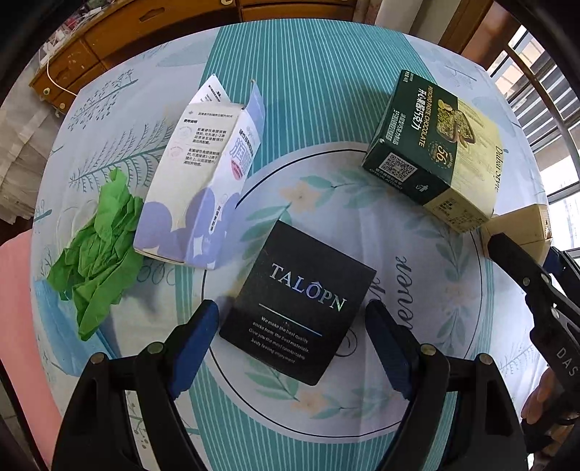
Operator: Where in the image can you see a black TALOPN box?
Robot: (297, 301)
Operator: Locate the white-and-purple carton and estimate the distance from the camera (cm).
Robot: (203, 181), 9.4 cm
